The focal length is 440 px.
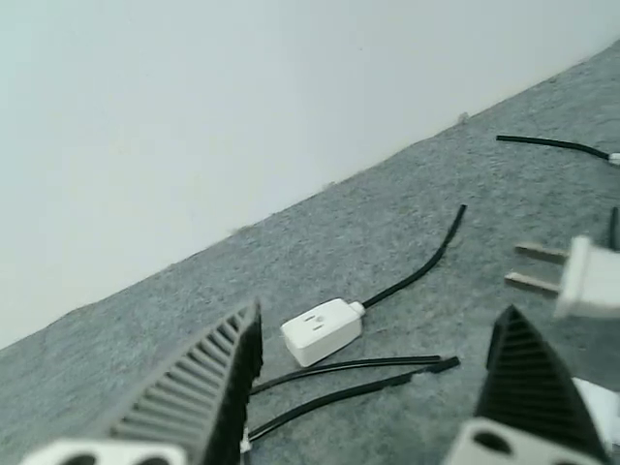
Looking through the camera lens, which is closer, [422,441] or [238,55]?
[422,441]

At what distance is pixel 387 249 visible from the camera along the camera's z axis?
1.235 ft

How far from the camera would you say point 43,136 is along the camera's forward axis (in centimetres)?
39.0

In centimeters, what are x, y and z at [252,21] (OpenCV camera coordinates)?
(-5.3, -20.0, 41.7)

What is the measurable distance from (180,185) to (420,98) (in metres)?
0.29

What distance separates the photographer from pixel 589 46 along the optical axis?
0.58 metres

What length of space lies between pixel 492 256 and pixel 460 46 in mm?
298

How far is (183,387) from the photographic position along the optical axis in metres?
0.09

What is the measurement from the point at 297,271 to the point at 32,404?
234 millimetres

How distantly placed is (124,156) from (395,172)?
283mm

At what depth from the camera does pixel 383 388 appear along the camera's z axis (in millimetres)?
260

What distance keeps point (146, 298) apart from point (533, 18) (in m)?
0.55

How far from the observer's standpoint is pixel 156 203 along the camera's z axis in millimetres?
450

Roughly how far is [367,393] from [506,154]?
0.31 meters

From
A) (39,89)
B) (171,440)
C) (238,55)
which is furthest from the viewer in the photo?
(238,55)

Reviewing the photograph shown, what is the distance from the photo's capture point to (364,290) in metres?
0.34

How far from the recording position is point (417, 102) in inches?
20.40

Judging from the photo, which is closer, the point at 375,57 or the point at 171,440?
the point at 171,440

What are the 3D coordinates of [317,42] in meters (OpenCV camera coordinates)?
(0.010, -0.194, 0.447)

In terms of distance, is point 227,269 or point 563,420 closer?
point 563,420

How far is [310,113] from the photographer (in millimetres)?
474

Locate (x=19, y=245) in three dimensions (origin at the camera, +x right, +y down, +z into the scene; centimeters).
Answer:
(-27.3, 1.2, 41.6)

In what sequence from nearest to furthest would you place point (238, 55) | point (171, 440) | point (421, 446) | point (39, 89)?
point (171, 440), point (421, 446), point (39, 89), point (238, 55)
